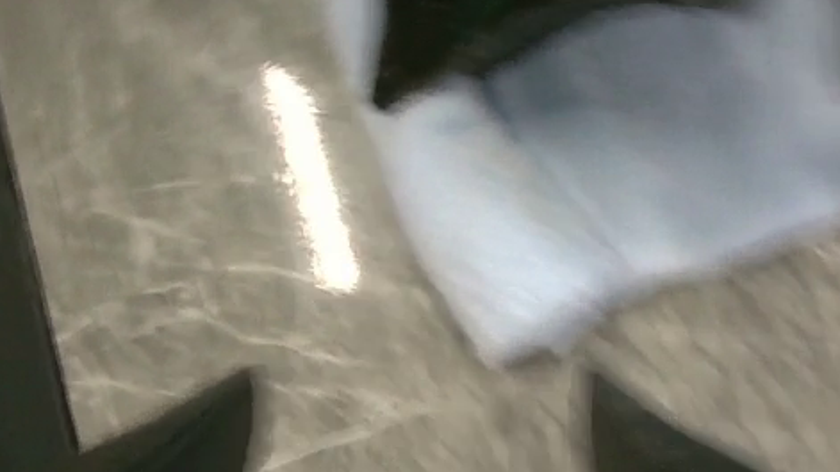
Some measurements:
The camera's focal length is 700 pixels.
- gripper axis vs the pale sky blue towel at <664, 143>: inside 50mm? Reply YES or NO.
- NO.
